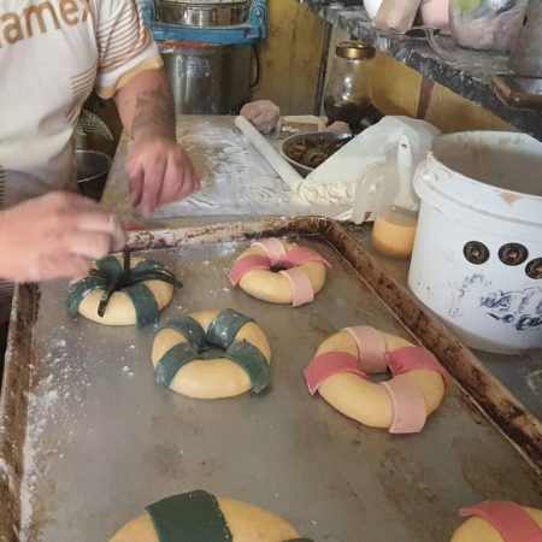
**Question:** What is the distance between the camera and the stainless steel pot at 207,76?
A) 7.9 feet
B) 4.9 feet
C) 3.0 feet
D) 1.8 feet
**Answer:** A)

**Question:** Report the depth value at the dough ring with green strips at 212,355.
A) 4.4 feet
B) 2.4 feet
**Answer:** A)

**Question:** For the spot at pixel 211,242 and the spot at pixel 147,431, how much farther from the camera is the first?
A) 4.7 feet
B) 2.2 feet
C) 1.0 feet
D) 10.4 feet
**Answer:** C)

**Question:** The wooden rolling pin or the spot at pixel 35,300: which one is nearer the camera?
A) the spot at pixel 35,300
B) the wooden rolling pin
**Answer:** A)

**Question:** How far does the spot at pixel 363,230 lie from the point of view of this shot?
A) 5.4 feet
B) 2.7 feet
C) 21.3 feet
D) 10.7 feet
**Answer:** A)

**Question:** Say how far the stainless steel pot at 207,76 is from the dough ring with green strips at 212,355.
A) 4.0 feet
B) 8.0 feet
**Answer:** A)

